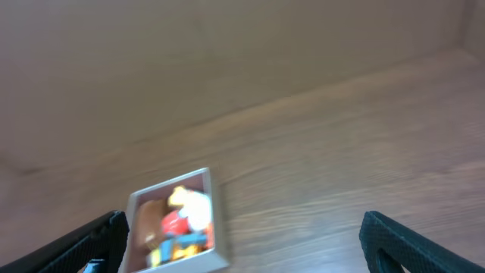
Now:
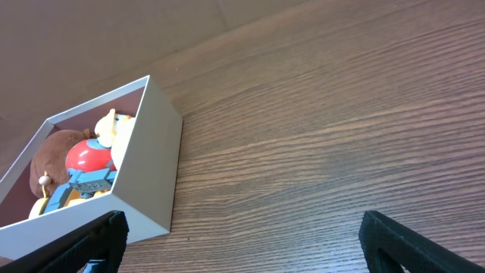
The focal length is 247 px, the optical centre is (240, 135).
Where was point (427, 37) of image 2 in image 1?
[363, 143]
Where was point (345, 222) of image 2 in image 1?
[322, 257]
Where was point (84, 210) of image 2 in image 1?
[195, 259]
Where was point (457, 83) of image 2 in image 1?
[375, 179]
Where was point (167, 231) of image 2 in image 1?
[228, 265]
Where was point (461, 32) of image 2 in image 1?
[379, 144]
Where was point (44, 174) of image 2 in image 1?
[148, 234]
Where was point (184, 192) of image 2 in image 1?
[233, 241]
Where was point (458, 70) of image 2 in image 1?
[376, 170]
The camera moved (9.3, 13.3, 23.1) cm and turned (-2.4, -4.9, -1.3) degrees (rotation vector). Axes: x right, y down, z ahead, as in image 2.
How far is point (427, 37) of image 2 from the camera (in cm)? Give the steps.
Same point in image 1: (363, 143)
Lens distortion: small
Corrected for the turn = (363, 143) rotated by (2.4, 4.9, 1.3) degrees = (390, 136)
Parallax in y = 136 - 37 = 99 px
Pixels from centre = 136 - 135 = 1 px
Depth = (focal length * move down - pixels from centre * move ahead) / parallax = (247 * 13.3 - 1 * 23.1) / 99 = (3285.1 - 23.1) / 99 = 3262 / 99 = 32.9 cm
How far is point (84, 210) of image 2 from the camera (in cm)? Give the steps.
Same point in image 1: (195, 259)
Lens distortion: small
Corrected for the turn = (195, 259) rotated by (2.4, 4.9, 1.3) degrees = (215, 244)
Parallax in x = 215 - 84 = 131 px
Pixels from centre = 215 - 240 = -25 px
Depth = (focal length * move right - pixels from centre * move ahead) / parallax = (247 * 9.3 - (-25) * 23.1) / 131 = (2297.1 - (-577.5)) / 131 = 2874.6 / 131 = 21.9 cm
